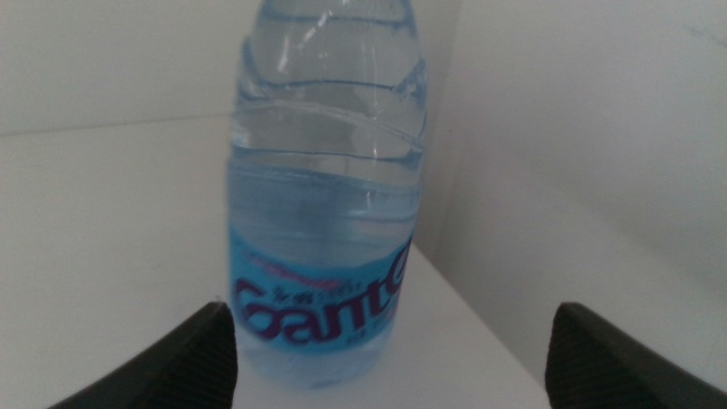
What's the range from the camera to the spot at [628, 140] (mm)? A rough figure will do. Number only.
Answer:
288
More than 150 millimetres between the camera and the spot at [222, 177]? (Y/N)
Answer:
Y
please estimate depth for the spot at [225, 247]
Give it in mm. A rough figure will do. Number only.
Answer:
247
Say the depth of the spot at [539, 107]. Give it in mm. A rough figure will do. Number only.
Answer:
346
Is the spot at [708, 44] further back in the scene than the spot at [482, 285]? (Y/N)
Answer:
N
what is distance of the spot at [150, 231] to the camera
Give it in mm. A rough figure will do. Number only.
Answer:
252
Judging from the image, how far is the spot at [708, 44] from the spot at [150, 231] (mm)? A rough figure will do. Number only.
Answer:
282
